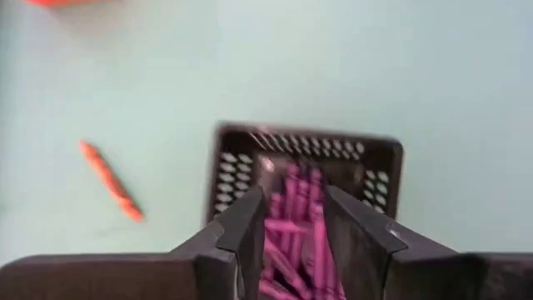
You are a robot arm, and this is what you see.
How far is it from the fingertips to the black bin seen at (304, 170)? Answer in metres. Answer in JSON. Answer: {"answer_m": 0.097}
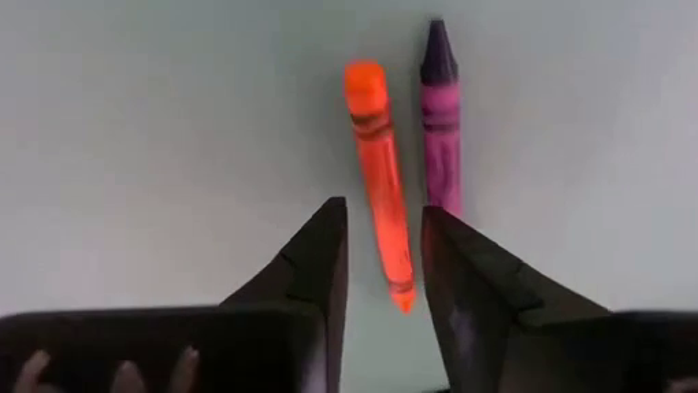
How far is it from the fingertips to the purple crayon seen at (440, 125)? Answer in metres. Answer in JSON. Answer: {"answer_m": 0.027}
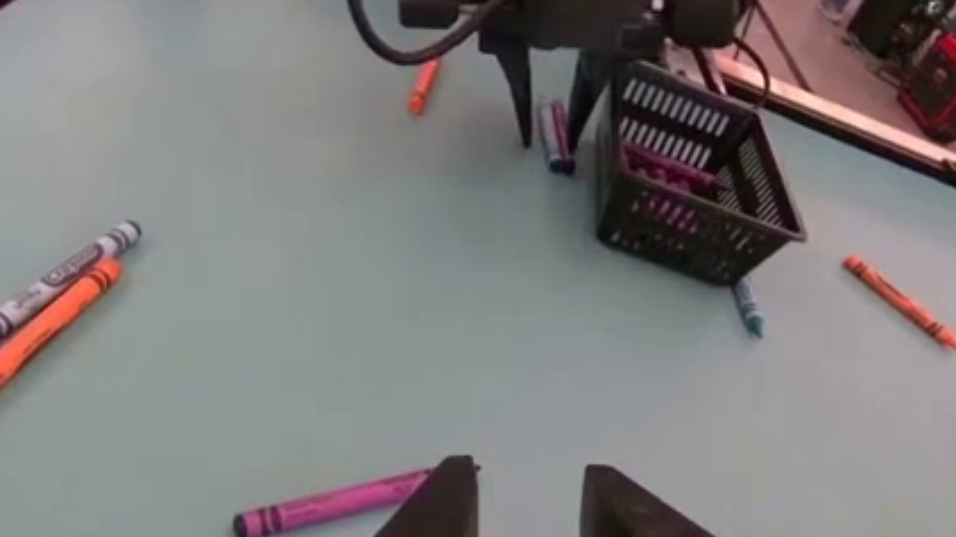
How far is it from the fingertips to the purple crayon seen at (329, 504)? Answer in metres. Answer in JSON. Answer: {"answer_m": 0.146}
